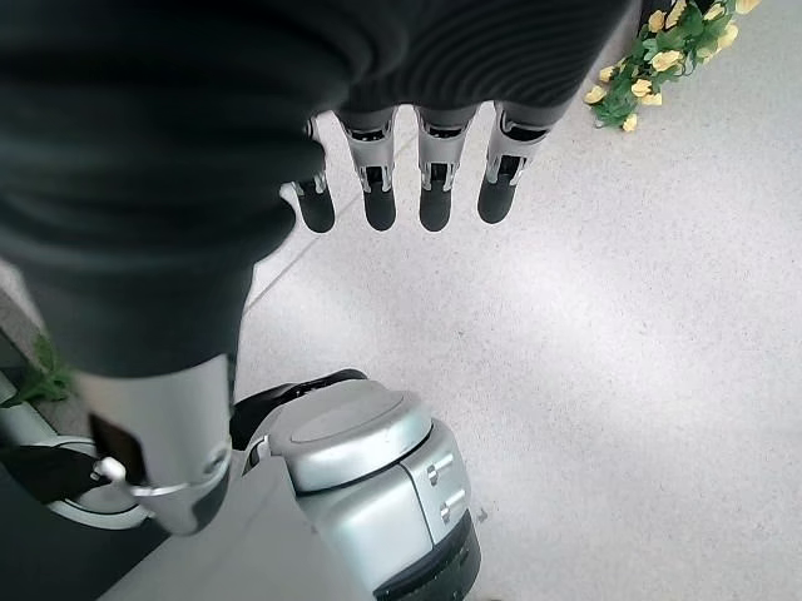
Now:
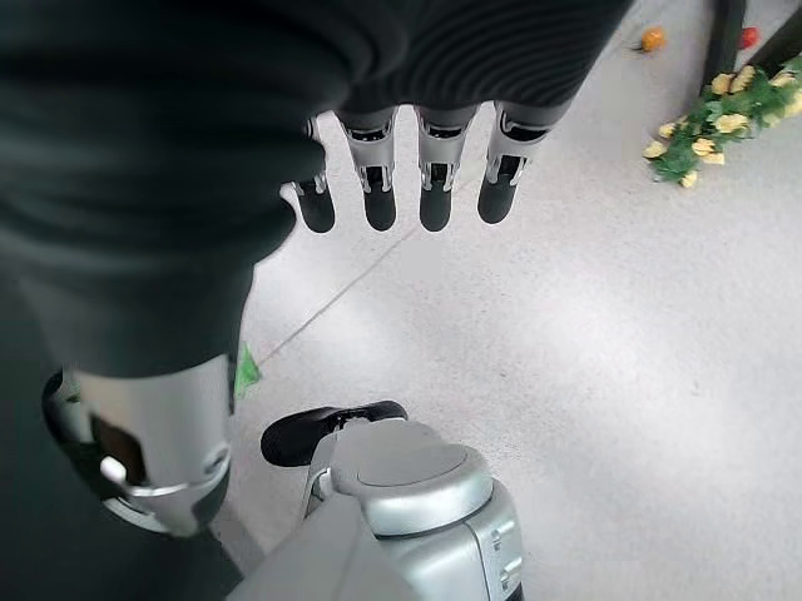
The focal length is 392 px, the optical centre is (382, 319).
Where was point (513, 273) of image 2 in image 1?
[464, 230]
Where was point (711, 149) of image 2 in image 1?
[649, 90]
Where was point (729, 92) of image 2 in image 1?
[664, 28]
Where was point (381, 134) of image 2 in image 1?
on the gripper
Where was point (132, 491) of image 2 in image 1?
on the gripper
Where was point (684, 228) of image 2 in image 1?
[627, 172]
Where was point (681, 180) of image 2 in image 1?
[622, 125]
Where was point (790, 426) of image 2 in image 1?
[734, 355]
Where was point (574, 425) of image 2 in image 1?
[532, 374]
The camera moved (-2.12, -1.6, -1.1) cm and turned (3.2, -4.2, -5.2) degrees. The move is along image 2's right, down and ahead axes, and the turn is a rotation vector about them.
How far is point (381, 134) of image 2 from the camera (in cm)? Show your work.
Match in image 1: it moves with the camera, so can't triangulate
Depth by eye ≈ 14.6 cm
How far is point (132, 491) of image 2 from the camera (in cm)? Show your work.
Match in image 1: it moves with the camera, so can't triangulate
Depth by eye ≈ 8.1 cm
